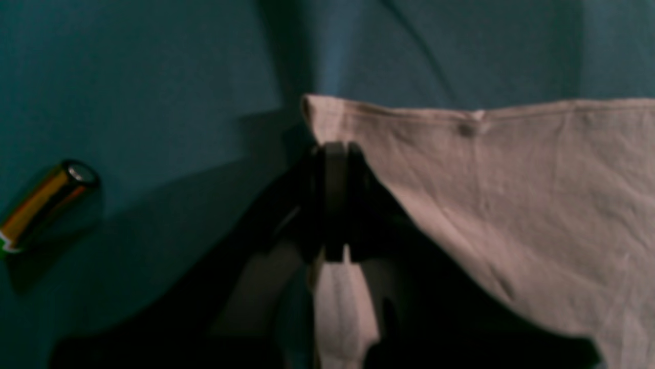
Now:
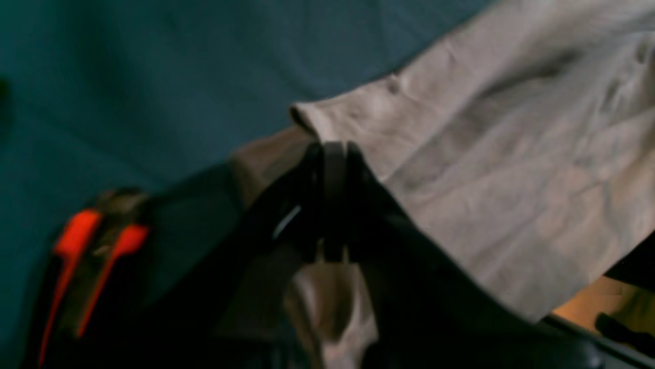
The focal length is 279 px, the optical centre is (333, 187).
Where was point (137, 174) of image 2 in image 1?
hidden
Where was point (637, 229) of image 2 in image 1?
out of view
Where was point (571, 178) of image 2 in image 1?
out of view
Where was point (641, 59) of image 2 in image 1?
out of view
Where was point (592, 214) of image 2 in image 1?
out of view
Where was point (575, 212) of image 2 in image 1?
out of view
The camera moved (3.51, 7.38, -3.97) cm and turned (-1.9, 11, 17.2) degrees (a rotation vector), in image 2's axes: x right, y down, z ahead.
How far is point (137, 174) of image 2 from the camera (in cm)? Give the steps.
Same point in image 1: hidden, so can't triangulate
Depth by eye ≈ 14.2 cm
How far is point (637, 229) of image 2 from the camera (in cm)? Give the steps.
Same point in image 1: out of view, so can't triangulate
Depth by eye ≈ 25.4 cm
